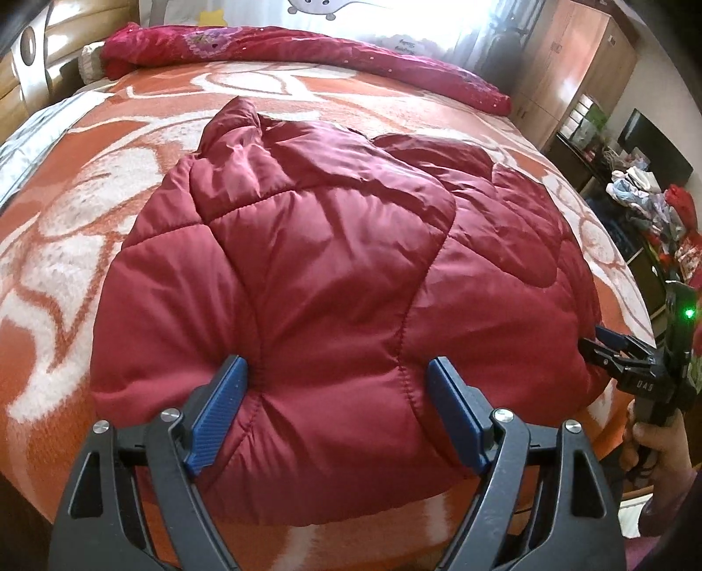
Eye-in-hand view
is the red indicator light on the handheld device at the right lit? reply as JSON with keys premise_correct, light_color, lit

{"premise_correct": false, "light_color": "green", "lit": true}

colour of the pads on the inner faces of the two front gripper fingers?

blue

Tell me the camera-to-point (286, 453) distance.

approximately 9.2 centimetres

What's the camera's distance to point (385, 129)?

approximately 44.3 centimetres

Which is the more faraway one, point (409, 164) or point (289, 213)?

point (409, 164)

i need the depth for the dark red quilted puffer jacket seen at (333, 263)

approximately 12.4 centimetres

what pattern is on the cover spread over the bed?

It has large pale swirling, curvy shapes on an orange background.

